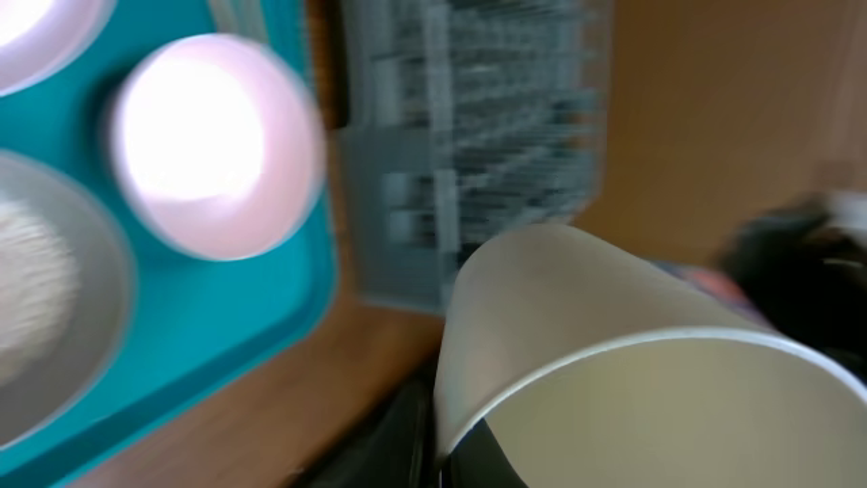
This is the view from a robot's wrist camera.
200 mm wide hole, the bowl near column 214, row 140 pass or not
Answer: yes
